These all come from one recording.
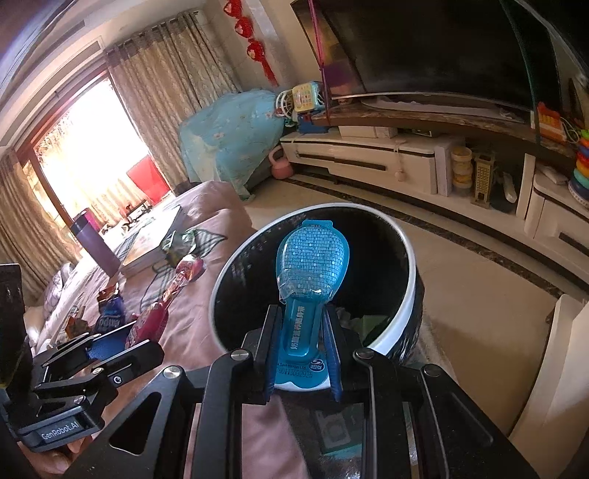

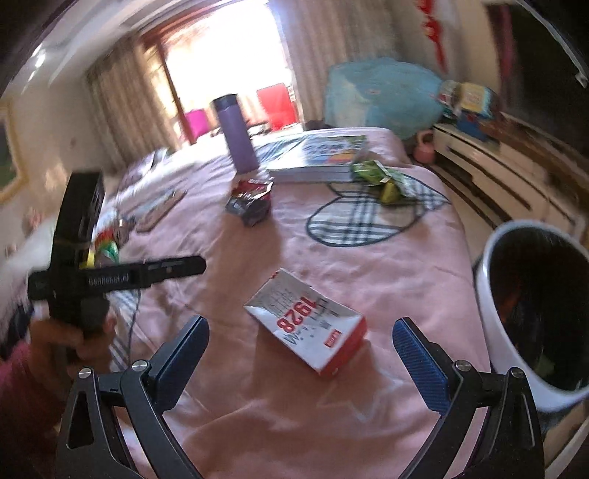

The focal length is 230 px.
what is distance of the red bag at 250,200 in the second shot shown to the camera 0.268 m
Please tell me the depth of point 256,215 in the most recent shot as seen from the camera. 0.283 m
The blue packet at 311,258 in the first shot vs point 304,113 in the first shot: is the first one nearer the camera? yes
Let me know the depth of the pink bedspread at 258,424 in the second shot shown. 0.115 m
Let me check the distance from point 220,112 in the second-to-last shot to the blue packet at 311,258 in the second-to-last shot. 1.825 m
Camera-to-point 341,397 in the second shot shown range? 0.119 m
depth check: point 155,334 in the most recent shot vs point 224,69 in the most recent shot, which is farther point 224,69 in the most recent shot
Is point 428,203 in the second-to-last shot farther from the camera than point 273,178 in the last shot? yes
